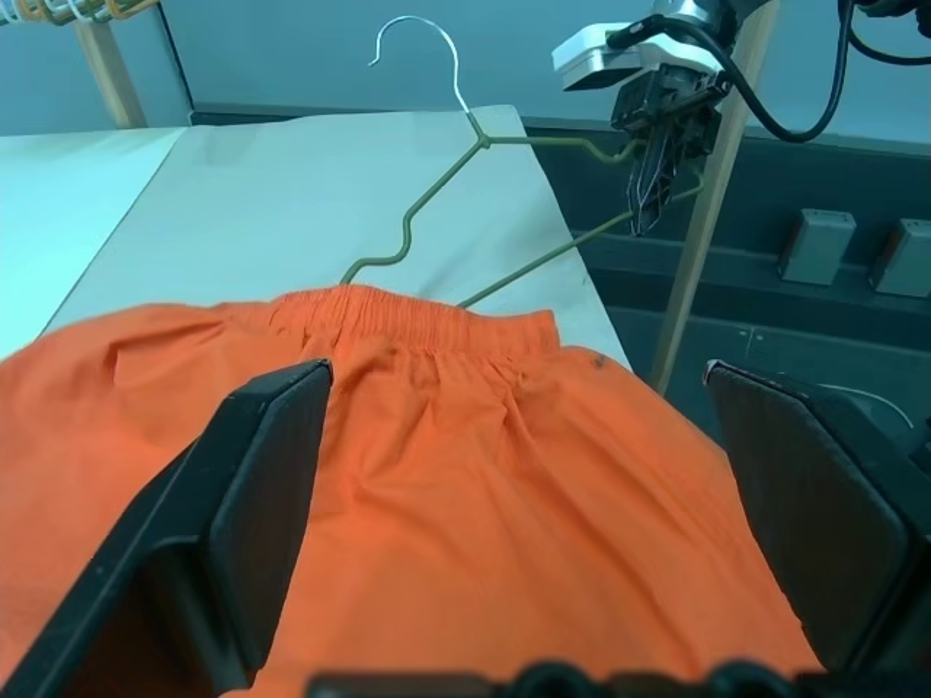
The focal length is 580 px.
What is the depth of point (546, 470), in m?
0.264
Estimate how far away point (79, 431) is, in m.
0.287
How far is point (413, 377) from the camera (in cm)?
31.8
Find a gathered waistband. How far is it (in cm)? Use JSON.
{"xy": [351, 311], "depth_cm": 35.5}
